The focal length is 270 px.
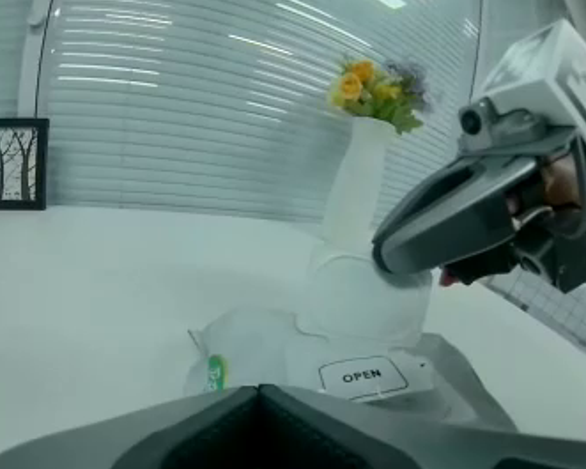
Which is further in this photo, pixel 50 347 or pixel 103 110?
pixel 103 110

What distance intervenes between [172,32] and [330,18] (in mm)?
333

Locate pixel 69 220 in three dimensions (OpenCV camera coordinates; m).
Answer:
(-0.338, -0.030, 0.327)

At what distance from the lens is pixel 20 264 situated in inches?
7.54

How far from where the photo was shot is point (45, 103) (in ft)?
1.072

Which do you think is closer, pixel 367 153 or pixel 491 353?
pixel 491 353

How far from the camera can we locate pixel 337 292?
16.0 cm

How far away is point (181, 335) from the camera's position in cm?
18.1

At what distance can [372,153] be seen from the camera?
476 millimetres

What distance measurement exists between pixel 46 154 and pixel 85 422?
452 millimetres

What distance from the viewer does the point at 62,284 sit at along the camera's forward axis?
19.0cm

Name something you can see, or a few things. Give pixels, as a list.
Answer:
- wrapper (216, 372)

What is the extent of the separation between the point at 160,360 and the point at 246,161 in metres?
0.456

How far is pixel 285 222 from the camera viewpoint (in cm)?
59.1

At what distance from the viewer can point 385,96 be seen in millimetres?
444

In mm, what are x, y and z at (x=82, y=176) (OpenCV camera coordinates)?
(-384, -119, 404)

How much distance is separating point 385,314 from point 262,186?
18.10 inches

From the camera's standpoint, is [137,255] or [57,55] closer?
[137,255]
